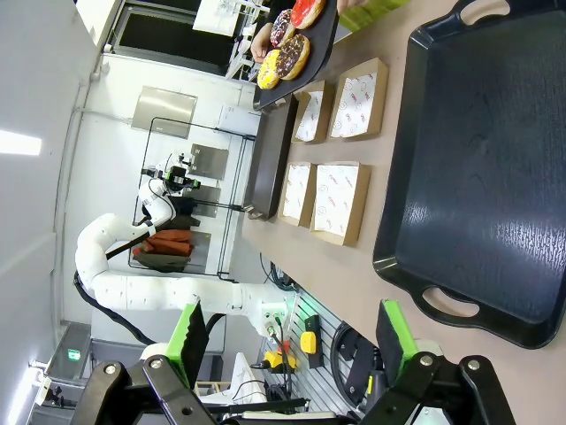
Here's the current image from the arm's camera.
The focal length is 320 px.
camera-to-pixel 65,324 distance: 3453 millimetres.
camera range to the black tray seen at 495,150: 304 millimetres.
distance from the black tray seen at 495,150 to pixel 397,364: 316 millimetres.
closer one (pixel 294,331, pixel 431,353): Pixel 431,353.
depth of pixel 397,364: 97 millimetres.
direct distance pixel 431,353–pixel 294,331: 936 millimetres.
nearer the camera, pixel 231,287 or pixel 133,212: Pixel 231,287.
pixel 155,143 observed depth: 3728 millimetres.
